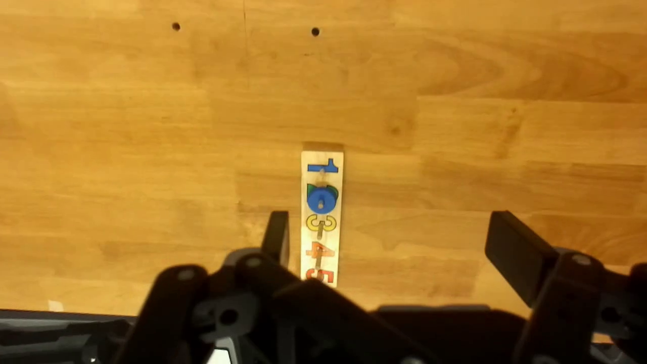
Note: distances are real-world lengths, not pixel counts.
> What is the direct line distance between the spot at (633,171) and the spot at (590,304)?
0.493 metres
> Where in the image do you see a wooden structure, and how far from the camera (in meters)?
(331,236), 0.522 metres
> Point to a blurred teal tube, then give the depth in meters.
I can't spot any blurred teal tube.
